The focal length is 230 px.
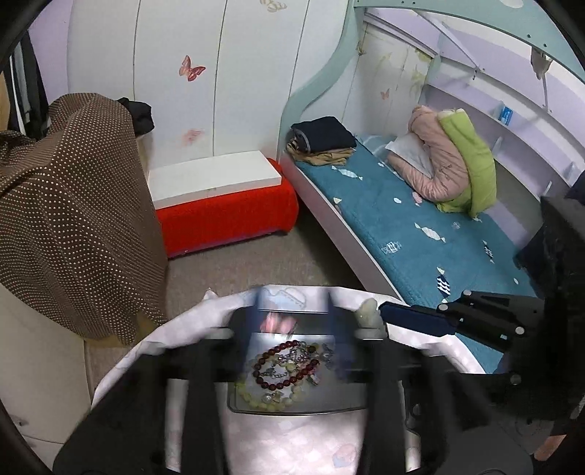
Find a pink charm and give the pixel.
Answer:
(272, 323)

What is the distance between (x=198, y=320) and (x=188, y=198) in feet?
2.56

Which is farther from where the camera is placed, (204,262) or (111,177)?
(204,262)

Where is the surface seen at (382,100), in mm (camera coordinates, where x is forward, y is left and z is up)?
(1255, -614, 928)

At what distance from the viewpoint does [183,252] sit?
1033 mm

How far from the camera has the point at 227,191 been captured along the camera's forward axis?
959mm

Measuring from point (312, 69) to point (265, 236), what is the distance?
98.6cm

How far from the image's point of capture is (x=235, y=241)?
1.16m

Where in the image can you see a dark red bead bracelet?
[282, 365]

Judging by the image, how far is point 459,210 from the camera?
3.404 ft

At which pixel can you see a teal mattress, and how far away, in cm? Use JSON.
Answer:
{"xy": [421, 234], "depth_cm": 85.4}

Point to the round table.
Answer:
[278,449]

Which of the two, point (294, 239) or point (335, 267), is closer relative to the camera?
point (335, 267)

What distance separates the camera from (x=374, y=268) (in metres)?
0.75

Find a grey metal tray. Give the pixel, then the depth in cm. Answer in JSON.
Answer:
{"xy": [344, 406], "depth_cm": 18.4}

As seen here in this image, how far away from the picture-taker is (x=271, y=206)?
108.8cm

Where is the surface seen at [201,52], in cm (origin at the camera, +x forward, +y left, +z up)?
(68.5, 40.8, 81.4)

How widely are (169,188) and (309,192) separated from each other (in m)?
0.65

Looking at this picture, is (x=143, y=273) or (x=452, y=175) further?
(x=452, y=175)

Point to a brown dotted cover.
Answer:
(66, 205)

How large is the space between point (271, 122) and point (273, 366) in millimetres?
1190

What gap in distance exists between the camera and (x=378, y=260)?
0.74m

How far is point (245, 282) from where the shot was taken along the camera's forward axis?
1065 mm
